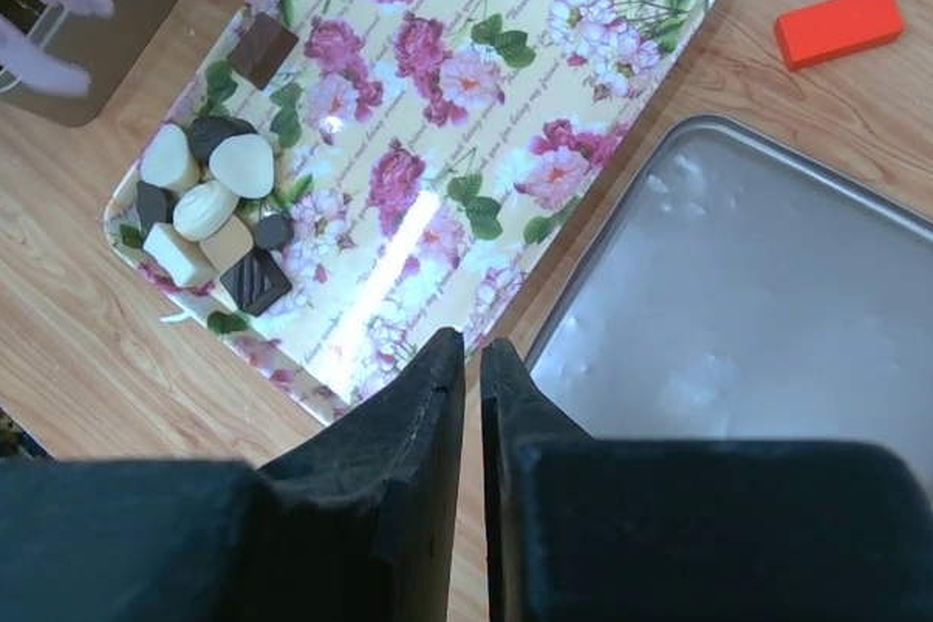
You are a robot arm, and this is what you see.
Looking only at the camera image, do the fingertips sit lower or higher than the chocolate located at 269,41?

The fingertips are lower in the camera image.

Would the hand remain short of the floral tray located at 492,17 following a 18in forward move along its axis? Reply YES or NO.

NO

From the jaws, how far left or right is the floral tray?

0.1in right to line up with the floral tray.

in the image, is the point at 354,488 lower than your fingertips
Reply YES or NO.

YES.

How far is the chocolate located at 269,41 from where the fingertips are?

It's 10.6in.

